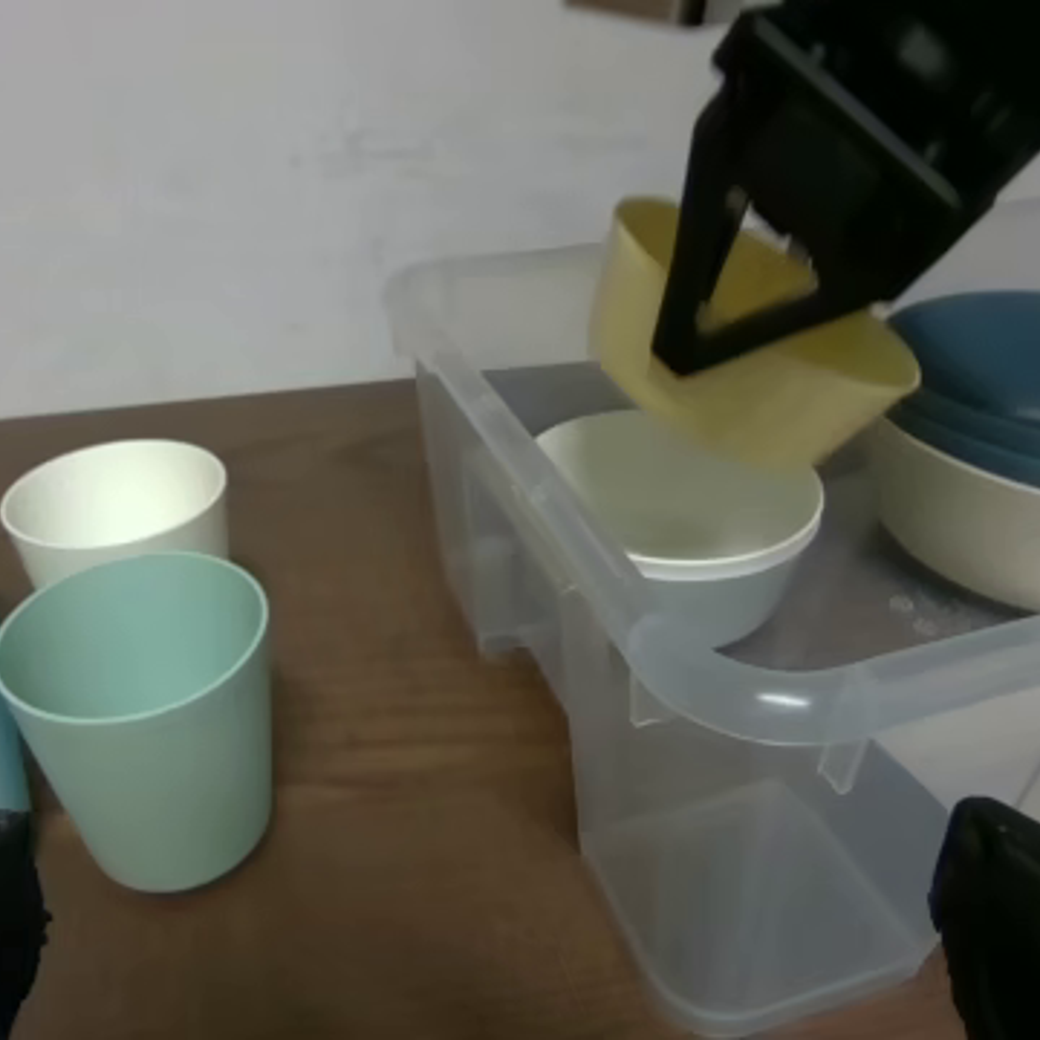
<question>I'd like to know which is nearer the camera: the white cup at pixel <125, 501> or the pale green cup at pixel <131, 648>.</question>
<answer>pale green cup</answer>
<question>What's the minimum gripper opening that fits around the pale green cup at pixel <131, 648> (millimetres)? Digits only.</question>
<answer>65</answer>
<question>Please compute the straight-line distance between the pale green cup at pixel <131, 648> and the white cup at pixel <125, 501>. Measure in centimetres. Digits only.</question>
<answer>8.0</answer>
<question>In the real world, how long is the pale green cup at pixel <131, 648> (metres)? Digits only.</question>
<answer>0.101</answer>
